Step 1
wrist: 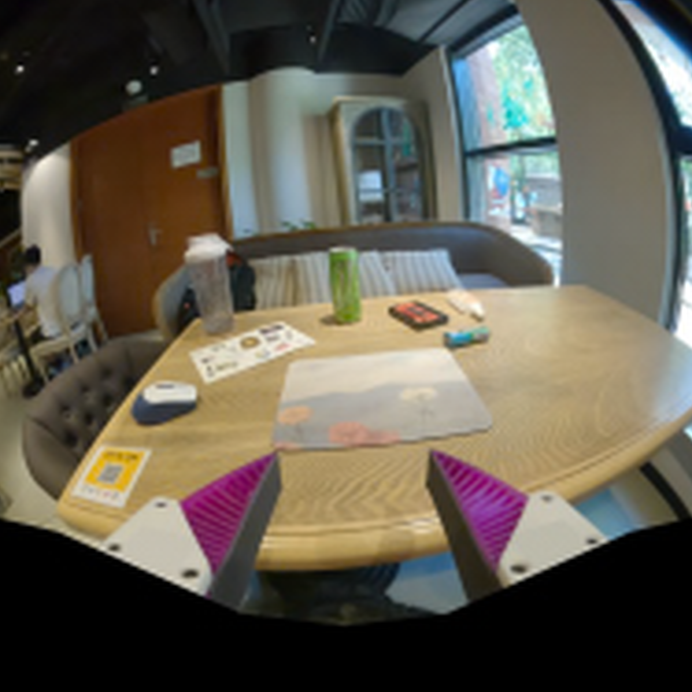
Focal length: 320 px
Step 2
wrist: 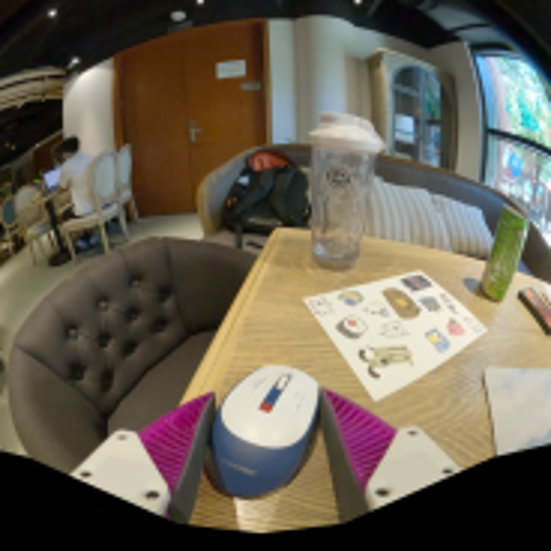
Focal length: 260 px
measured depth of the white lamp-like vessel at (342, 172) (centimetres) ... 29.6
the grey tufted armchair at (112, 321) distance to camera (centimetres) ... 47.5
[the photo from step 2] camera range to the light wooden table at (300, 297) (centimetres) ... 32.1
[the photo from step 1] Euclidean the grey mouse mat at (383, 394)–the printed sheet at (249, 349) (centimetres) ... 29.2
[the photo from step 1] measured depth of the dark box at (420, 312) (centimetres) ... 64.6
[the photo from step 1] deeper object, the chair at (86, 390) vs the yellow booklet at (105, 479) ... chair
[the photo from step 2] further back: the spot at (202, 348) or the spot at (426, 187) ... spot at (426, 187)
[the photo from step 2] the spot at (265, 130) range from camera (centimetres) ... 252.9
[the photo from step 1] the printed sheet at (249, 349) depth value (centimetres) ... 59.4
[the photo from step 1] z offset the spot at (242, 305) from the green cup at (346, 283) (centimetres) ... 73.9
